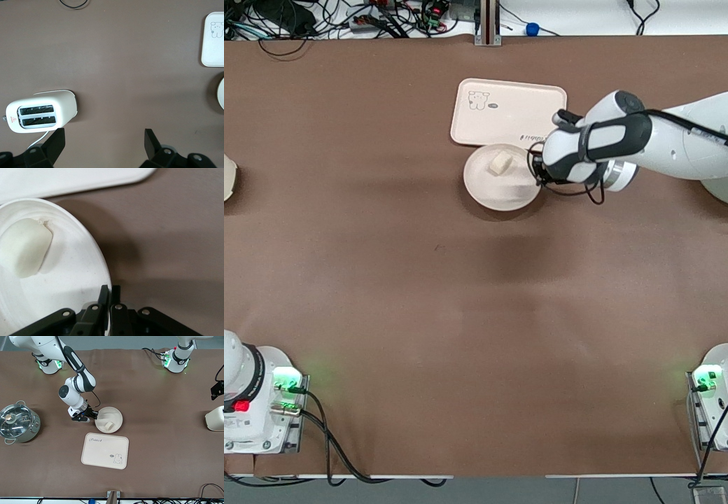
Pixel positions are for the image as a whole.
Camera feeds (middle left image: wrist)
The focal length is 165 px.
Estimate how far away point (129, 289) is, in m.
0.18
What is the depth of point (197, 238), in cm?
15.0
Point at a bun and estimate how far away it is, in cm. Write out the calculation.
Position in the image: (23, 247)
Opposite edges: (10, 271), (37, 221)
Size in the image = sqrt((37 - 10)^2 + (271 - 221)^2) = 57 px
Physical size: about 5.6 cm
Depth = focal length * physical size / size in the image = 165 * 5.6 / 57 = 16.2 cm
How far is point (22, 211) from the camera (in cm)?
16.8
